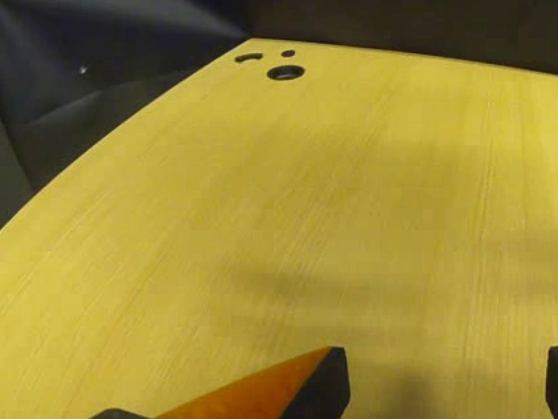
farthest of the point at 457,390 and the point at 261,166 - the point at 261,166
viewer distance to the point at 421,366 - 9.2 inches
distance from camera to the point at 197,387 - 9.6 inches
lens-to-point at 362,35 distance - 22.5 inches
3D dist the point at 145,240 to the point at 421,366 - 9.4 inches
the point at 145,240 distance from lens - 13.7 inches
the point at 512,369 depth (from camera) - 8.5 inches
